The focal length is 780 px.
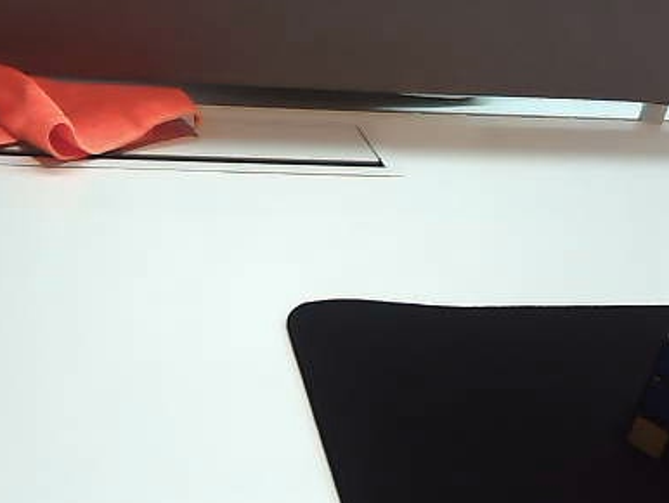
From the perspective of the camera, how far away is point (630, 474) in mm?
344

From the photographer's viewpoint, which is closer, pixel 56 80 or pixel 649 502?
pixel 649 502

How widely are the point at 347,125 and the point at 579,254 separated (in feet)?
0.838

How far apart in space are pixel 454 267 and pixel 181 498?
25.4 centimetres

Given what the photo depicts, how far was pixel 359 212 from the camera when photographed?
0.553m

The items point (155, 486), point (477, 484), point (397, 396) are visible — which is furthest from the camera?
point (397, 396)

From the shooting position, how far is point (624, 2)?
742 mm

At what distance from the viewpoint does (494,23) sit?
72.6 centimetres

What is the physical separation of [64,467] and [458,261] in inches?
11.28

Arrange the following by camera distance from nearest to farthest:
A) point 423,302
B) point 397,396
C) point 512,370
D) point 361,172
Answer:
point 397,396, point 512,370, point 423,302, point 361,172

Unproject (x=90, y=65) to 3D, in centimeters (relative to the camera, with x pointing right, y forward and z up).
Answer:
(-20.8, 66.9, 15.9)

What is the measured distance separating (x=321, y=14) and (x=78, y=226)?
1.031 feet

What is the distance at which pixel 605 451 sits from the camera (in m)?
0.355

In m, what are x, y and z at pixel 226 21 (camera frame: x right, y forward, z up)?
(-0.092, 0.673, 0.194)

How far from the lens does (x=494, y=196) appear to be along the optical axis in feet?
1.987

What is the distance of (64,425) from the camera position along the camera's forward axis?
1.061ft

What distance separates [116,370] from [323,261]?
0.533ft

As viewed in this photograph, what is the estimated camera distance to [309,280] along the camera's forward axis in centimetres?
45.9

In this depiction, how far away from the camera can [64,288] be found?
41.7cm

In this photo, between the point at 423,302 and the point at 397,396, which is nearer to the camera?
the point at 397,396

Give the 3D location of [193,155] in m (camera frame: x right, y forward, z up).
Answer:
(-0.109, 0.607, 0.075)

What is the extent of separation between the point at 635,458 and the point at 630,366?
0.246 ft
